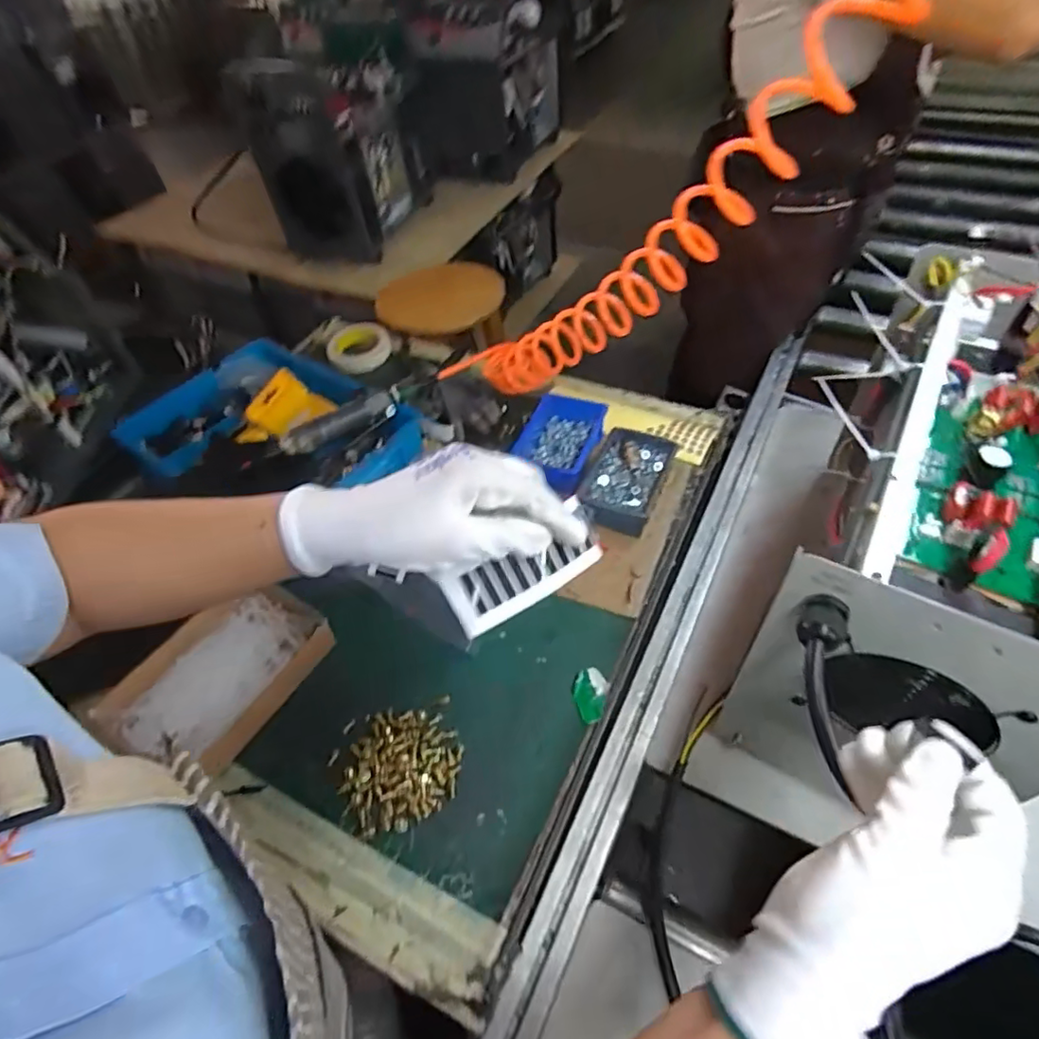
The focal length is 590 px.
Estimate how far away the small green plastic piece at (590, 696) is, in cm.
61.6
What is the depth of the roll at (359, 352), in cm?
106.3
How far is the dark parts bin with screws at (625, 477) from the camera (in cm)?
77.0
